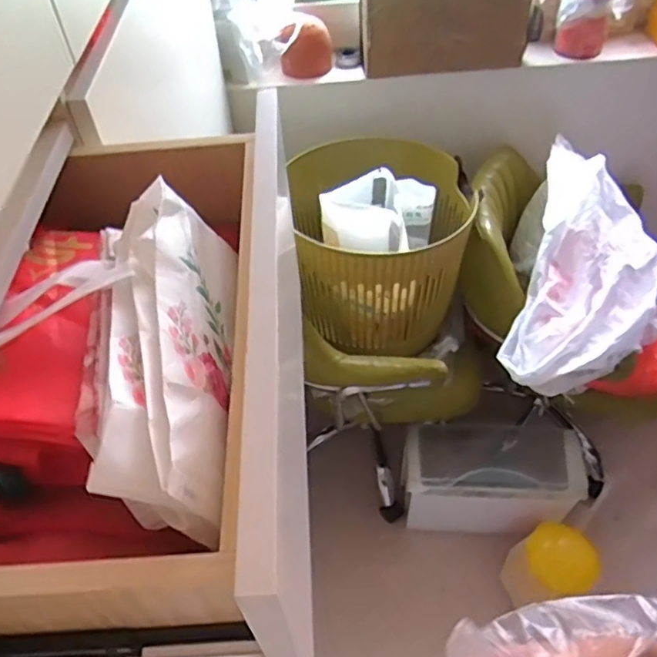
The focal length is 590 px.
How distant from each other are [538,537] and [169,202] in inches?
44.05

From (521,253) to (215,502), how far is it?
3.678 feet

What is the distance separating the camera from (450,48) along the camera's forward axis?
3.811ft

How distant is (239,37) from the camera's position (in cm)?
110.6

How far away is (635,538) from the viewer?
157.8 cm

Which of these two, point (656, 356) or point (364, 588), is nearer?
point (656, 356)

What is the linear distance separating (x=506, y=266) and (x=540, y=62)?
444 mm

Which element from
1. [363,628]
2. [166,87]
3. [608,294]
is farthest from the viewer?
[363,628]

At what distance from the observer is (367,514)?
1395mm

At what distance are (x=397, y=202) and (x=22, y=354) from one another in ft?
2.89

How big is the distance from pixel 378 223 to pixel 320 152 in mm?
230

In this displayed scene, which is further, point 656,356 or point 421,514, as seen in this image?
point 421,514

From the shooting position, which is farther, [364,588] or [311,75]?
[364,588]

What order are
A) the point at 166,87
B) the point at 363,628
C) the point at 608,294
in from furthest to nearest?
the point at 363,628 > the point at 166,87 > the point at 608,294

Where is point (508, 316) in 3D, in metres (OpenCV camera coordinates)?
(0.348, -0.022, 1.141)

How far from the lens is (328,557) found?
132.4 cm

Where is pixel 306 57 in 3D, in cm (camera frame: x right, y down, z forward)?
(-4.2, -52.4, 115.5)

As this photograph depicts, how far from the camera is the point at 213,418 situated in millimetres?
287

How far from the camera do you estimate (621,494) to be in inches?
63.73

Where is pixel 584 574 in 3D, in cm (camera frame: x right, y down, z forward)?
(50.6, 48.5, 114.8)

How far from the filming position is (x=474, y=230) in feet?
3.56

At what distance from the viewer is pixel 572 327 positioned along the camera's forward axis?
980 mm

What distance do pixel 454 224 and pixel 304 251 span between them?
32.9cm
